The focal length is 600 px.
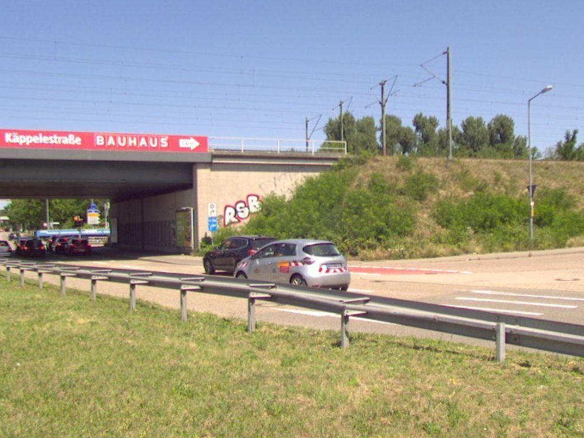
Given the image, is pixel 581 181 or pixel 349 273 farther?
pixel 581 181

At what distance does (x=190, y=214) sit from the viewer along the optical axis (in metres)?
40.8

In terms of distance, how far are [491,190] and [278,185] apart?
1491 cm

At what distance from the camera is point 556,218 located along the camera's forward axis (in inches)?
1512

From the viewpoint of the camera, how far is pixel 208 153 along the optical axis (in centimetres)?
4067

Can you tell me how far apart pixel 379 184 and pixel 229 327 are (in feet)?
96.4

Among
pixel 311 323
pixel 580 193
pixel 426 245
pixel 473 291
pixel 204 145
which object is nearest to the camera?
pixel 311 323

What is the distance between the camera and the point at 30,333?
9.39 m

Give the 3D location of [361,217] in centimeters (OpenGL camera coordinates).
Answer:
(415, 7, -3548)

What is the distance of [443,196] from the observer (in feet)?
130

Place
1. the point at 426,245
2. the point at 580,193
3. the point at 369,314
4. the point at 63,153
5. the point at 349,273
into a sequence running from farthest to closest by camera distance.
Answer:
the point at 580,193
the point at 63,153
the point at 426,245
the point at 349,273
the point at 369,314

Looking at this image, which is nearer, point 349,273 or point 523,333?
point 523,333

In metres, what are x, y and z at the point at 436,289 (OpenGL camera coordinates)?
(4.35, -2.07, -17.79)

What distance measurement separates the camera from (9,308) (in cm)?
1193

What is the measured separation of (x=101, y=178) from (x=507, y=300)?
103 ft

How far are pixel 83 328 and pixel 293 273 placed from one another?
716 cm

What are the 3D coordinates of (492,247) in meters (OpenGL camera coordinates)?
(11.02, -1.51, -32.26)

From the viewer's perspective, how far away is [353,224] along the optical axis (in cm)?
3406

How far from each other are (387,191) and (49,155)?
20.9 m

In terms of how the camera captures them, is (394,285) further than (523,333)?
Yes

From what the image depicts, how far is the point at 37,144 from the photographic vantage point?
120 feet

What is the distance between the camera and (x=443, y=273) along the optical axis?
2426 cm

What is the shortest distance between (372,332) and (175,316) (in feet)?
12.3
